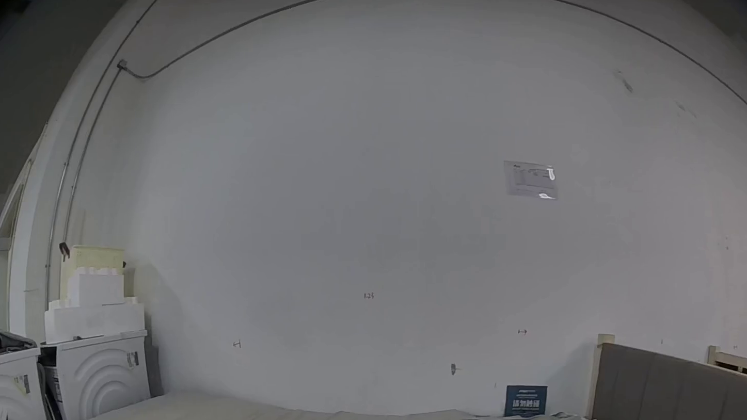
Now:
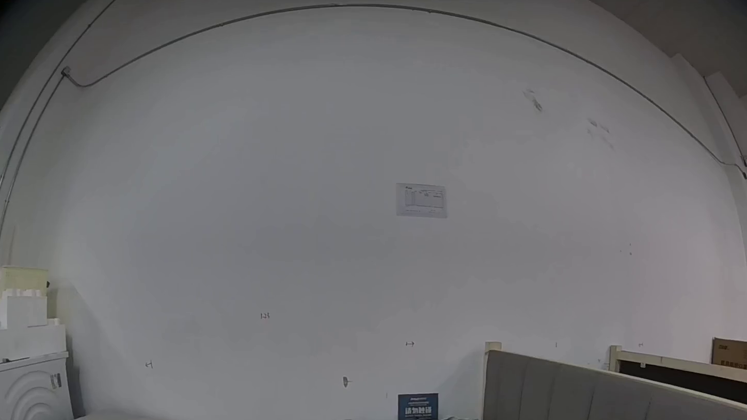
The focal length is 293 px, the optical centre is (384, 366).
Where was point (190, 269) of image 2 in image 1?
[284, 247]
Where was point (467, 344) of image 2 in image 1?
[579, 336]
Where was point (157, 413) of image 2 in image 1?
[243, 394]
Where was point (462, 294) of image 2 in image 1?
[575, 282]
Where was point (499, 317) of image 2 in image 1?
[610, 308]
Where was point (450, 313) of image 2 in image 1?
[563, 301]
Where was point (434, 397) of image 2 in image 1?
[543, 390]
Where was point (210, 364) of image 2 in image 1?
[306, 345]
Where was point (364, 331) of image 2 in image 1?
[476, 316]
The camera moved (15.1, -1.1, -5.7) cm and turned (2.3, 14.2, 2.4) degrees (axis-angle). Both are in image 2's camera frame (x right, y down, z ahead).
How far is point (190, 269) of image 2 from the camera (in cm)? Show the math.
In image 1: (284, 247)
Lens distortion: too large to triangulate
Estimated depth ≈ 110.5 cm
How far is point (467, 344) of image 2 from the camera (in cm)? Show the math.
In image 1: (579, 336)
Lens distortion: too large to triangulate
Estimated depth ≈ 125.6 cm
